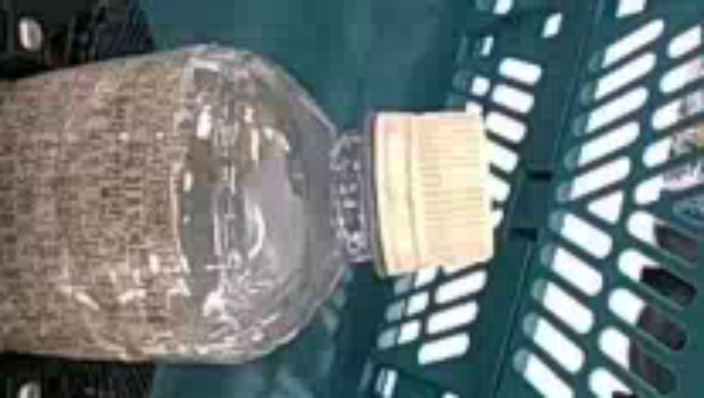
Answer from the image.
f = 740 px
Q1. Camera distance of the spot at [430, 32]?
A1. 39.1 centimetres.

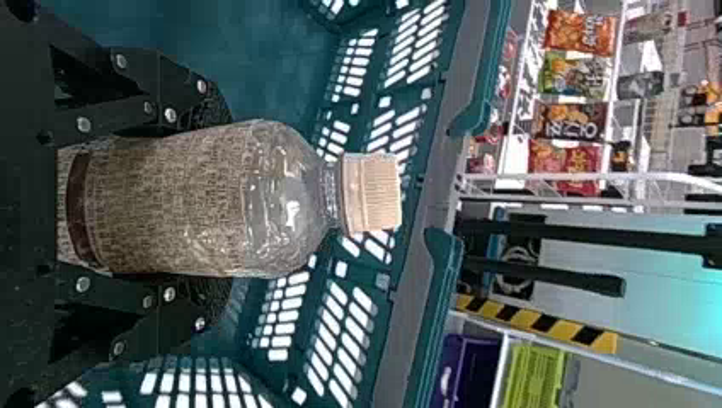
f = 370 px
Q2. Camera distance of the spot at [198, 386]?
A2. 32.1 centimetres.

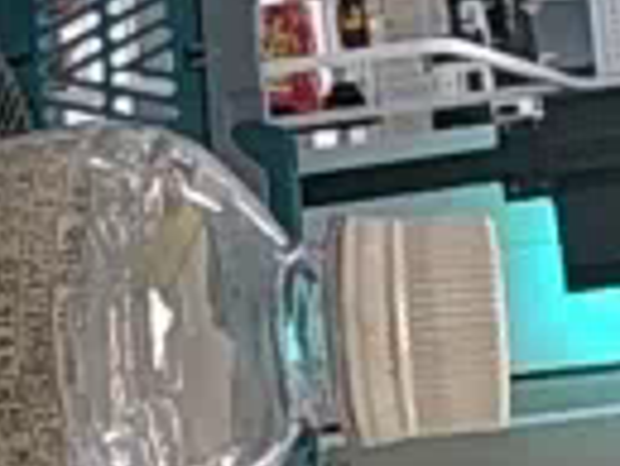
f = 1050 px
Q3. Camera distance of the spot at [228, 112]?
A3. 53.4 centimetres.

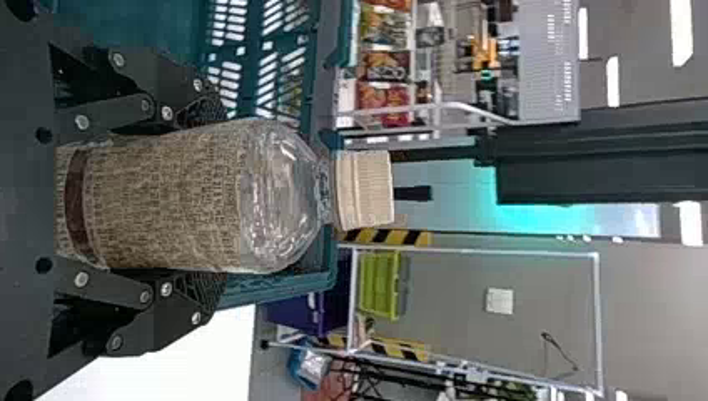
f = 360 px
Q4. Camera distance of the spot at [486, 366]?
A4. 179.5 centimetres.

